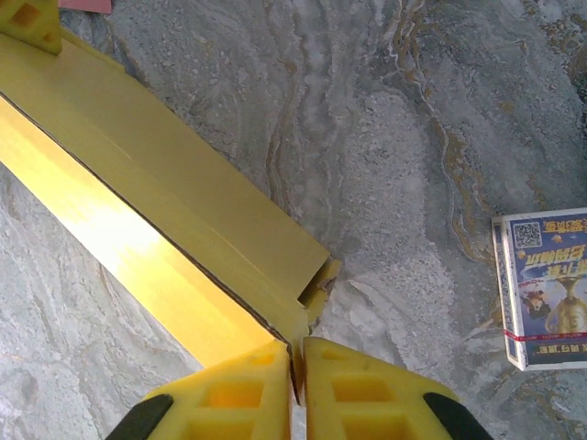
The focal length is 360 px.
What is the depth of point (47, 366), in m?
0.264
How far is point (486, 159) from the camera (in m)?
0.223
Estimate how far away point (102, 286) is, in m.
0.259
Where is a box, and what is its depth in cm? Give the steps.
Location: (541, 258)
Edges: (539, 213), (545, 368)
Size in pixels = sqrt((545 - 539)^2 + (368 - 213)^2) = 155 px
Real size: about 8.7 cm
Depth = focal length * real size / size in pixels = 360 * 8.7 / 155 = 20.2 cm
